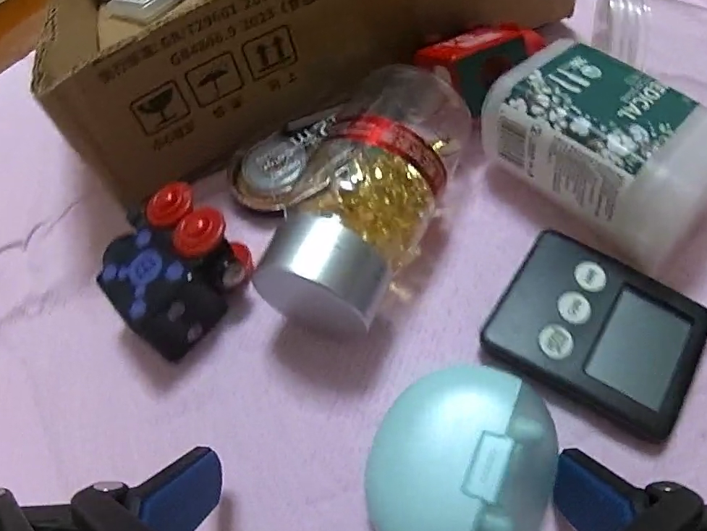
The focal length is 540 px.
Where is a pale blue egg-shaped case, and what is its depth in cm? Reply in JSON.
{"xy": [459, 492], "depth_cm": 12.8}
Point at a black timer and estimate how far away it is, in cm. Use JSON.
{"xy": [597, 336], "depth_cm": 16.0}
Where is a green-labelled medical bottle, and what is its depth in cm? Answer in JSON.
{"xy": [611, 151], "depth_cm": 15.3}
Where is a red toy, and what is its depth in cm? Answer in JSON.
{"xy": [481, 53], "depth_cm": 18.1}
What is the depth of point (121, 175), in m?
0.20
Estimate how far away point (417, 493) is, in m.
0.13
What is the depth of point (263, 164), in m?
0.20
